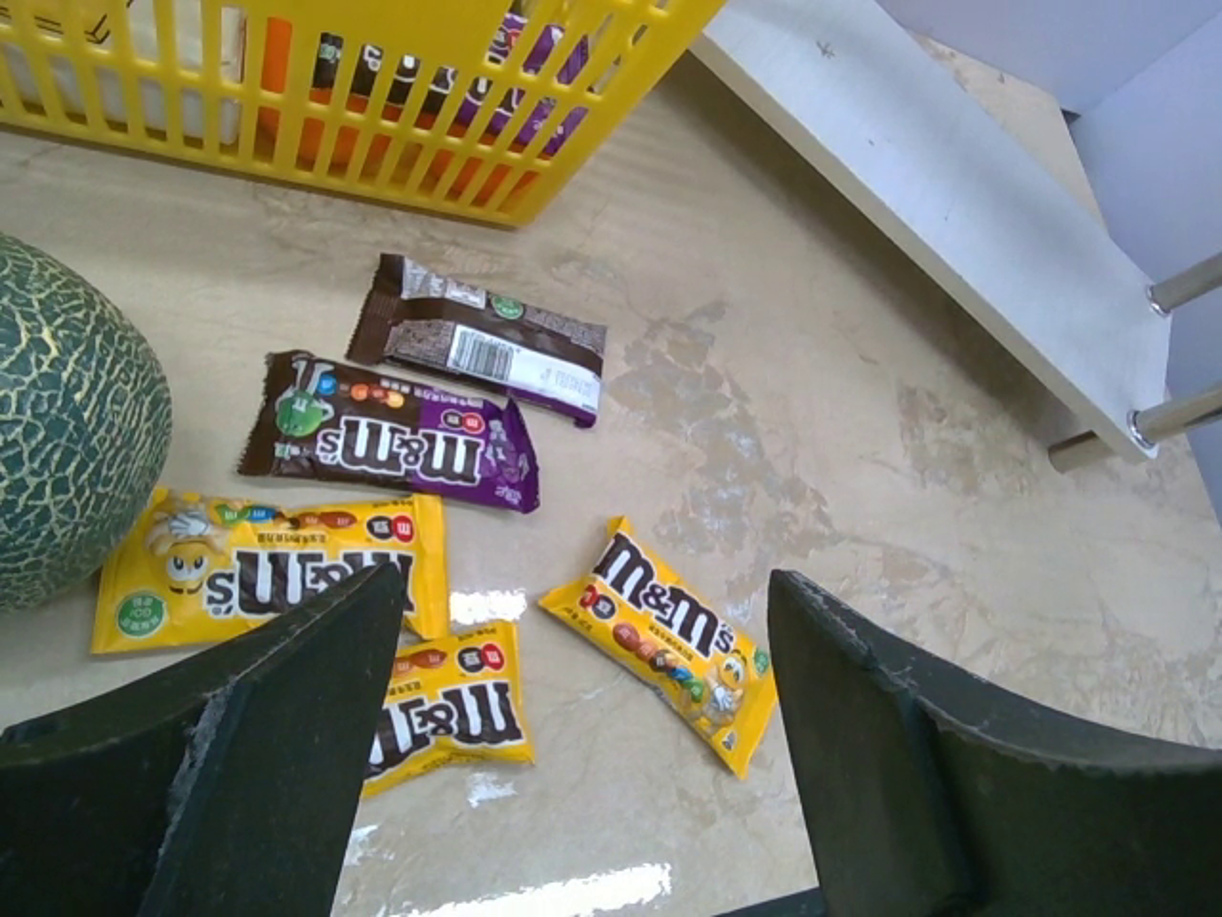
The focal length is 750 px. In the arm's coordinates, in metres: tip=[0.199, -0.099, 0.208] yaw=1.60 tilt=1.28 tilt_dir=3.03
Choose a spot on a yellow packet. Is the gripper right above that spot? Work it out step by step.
Yellow packet: at (634, 606)
Where the gripper would land: (411, 686)
Error right in the picture ~ 0.101 m
Error up in the picture ~ 0.043 m
Picture right, in the arm's axes = (cos(yaw), sin(yaw)) = (cos(1.60), sin(1.60)) = (-0.029, 1.000)
Picture up, in the arm's axes = (-sin(yaw), cos(yaw)) = (-1.000, -0.029)
Move = error right * picture right + error up * picture up = 0.101 * (-0.029, 1.000) + 0.043 * (-1.000, -0.029) = (-0.046, 0.100) m
Target = tip + move = (0.199, -0.099) + (-0.046, 0.100) = (0.153, 0.001) m
Length of the move = sqrt((-0.046)**2 + 0.100**2) = 0.110 m
Lined up (within 0.02 m)? 0.110 >= 0.02, so no
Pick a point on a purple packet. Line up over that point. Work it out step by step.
Purple packet: at (337, 421)
Where the gripper would land: (411, 686)
Error right in the picture ~ -0.043 m
Error up in the picture ~ 0.110 m
Picture right, in the arm's axes = (cos(yaw), sin(yaw)) = (cos(1.60), sin(1.60)) = (-0.029, 1.000)
Picture up, in the arm's axes = (-sin(yaw), cos(yaw)) = (-1.000, -0.029)
Move = error right * picture right + error up * picture up = -0.043 * (-0.029, 1.000) + 0.110 * (-1.000, -0.029) = (-0.109, -0.046) m
Target = tip + move = (0.199, -0.099) + (-0.109, -0.046) = (0.090, -0.145) m
Length of the move = sqrt((-0.109)**2 + (-0.046)**2) = 0.118 m
Lined up before the move (within 0.02 m)? 0.118 >= 0.02, so no
